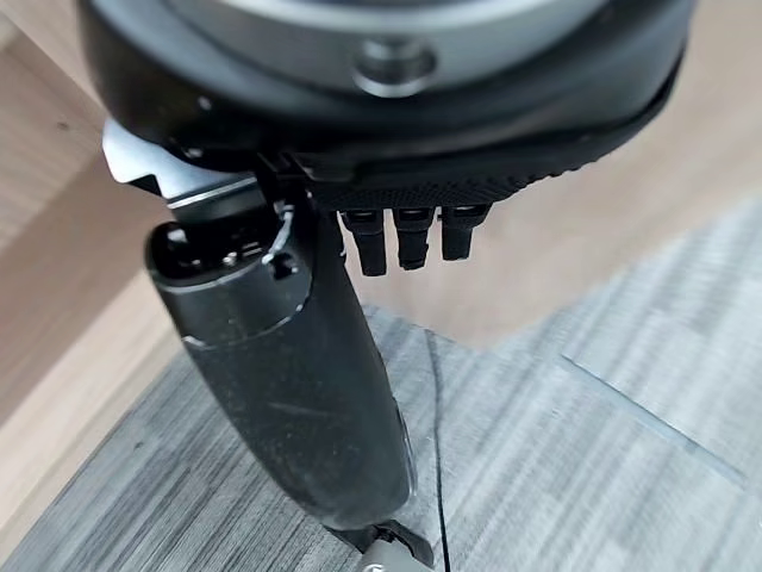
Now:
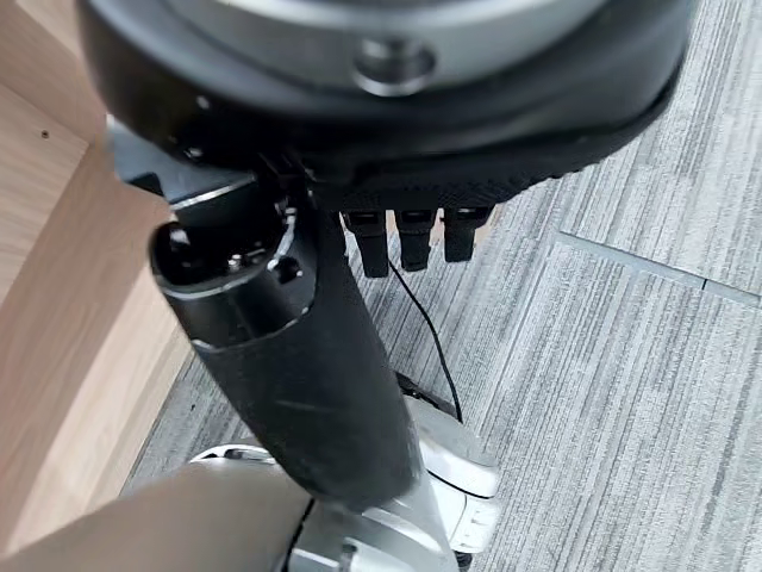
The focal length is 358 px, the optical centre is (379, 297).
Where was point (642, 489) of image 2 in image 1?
out of view
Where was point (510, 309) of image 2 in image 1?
[493, 423]
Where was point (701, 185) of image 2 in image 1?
[711, 344]
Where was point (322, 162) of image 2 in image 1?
on the gripper
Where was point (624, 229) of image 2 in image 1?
[626, 370]
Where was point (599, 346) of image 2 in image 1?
[572, 485]
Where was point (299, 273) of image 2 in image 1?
on the gripper
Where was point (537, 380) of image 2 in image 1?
[503, 507]
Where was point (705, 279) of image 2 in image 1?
[694, 443]
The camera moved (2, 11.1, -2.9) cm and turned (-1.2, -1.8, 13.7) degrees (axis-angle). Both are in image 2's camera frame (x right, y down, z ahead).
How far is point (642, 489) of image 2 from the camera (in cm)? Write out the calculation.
Match in image 1: out of view, so can't triangulate
Depth by eye ≈ 49.2 cm
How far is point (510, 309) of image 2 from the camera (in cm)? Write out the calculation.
Match in image 1: (493, 423)
Lens distortion: small
Corrected for the turn = (493, 423) rotated by (1.2, 1.8, -13.7) degrees = (531, 384)
Parallax in y = 384 - 309 = 75 px
Pixels from centre = 384 - 297 = 87 px
Depth = (focal length · move down - pixels from centre · move ahead) / parallax = (358 · 11.1 - 87 · (-2.9)) / 75 = (3973.8 - (-252.3)) / 75 = 4226.1 / 75 = 56.3 cm
